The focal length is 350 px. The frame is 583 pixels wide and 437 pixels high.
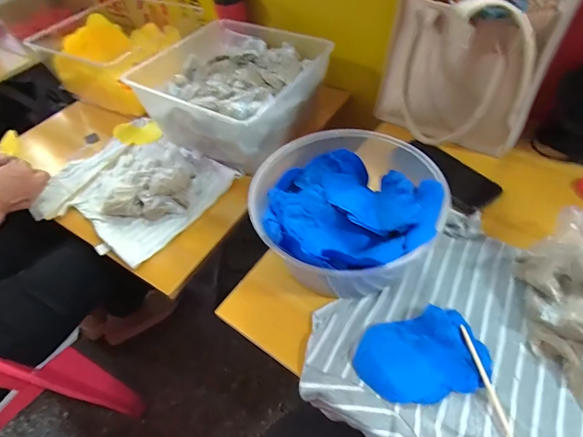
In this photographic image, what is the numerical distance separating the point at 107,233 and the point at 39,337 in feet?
0.679

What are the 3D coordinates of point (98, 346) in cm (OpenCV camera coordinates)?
(-55.1, 36.6, 99.0)

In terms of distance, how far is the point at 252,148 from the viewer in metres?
0.593

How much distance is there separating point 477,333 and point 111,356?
3.248 ft

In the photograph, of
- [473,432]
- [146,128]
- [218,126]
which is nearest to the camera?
[473,432]

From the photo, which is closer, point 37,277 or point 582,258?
point 582,258

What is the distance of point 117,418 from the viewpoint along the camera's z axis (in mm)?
863

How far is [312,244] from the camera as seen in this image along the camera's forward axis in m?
0.420

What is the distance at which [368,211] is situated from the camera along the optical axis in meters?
0.459

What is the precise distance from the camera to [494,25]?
413mm

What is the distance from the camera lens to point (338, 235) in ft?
1.458

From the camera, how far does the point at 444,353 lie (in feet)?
1.213

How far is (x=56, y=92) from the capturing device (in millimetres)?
1225

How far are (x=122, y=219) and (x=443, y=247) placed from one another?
514 millimetres

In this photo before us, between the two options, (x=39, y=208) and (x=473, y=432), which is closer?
(x=473, y=432)

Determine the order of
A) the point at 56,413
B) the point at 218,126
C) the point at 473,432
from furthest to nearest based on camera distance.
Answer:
1. the point at 56,413
2. the point at 218,126
3. the point at 473,432

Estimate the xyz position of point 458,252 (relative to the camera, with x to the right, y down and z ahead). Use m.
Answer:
(0.219, 0.045, 0.455)

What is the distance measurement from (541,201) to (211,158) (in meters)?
0.561

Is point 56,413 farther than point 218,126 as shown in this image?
Yes

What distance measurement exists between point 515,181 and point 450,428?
39.4cm

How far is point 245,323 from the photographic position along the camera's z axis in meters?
0.439

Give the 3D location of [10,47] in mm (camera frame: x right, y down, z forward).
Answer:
(-867, -527, 1067)

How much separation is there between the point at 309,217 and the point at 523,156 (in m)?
0.406
